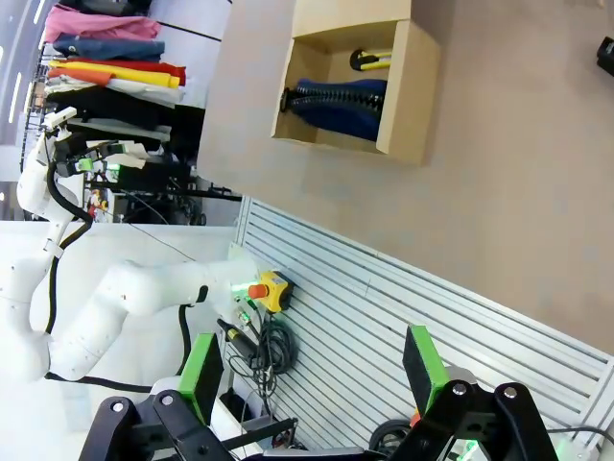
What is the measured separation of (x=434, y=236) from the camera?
44.2cm

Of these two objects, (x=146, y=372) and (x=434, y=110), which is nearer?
(x=434, y=110)

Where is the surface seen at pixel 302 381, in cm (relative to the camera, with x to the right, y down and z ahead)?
(-1.3, 36.9, 84.2)

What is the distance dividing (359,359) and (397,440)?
0.633 feet

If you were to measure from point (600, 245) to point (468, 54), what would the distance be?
29.1cm

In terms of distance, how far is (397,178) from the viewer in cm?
48.3

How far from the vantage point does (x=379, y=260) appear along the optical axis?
2.218 ft

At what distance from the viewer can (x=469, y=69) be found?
0.388m

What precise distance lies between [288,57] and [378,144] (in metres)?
0.261

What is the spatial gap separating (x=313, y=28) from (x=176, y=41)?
13.801 feet

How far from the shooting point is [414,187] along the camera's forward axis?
463mm

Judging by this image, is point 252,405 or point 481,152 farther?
point 252,405

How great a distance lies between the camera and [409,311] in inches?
24.37

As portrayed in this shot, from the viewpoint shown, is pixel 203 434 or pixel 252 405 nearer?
pixel 203 434

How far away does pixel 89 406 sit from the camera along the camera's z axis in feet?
5.818

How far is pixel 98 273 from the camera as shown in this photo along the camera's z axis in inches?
60.75

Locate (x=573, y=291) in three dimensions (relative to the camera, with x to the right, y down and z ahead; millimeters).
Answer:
(292, 59, 302)
